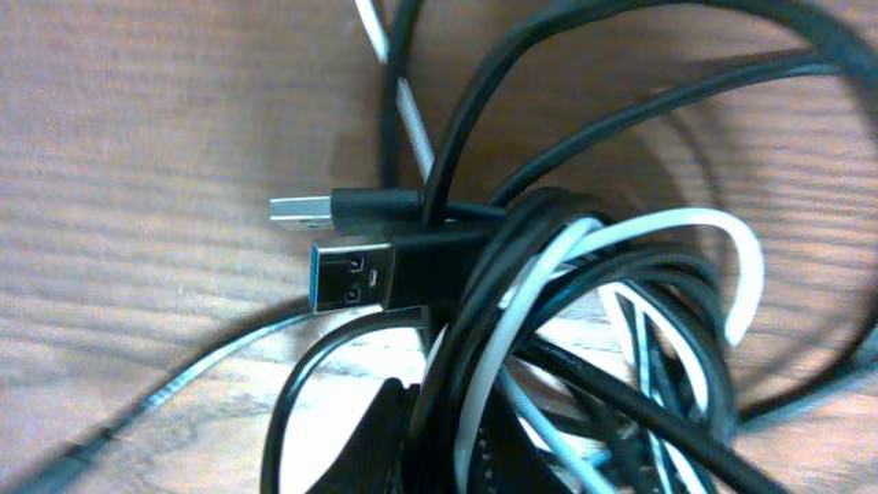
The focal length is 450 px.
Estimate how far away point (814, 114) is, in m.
0.103
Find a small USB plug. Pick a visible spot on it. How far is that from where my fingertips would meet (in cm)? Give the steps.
Where the fingertips would meet: at (437, 405), depth ≈ 9.5 cm
Small USB plug: at (351, 260), depth ≈ 8.5 cm
Forward = object depth - fingertip depth = 8.5 - 9.5 = -1.0 cm
Right of the fingertips ≈ -1.6 cm
Down from the fingertips ≈ -3.1 cm
Straight-line distance = √(forward² + right² + down²) = √((-1.0)² + (-1.6)² + (-3.1)²) = 3.6 cm
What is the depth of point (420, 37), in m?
0.102
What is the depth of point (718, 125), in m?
0.105
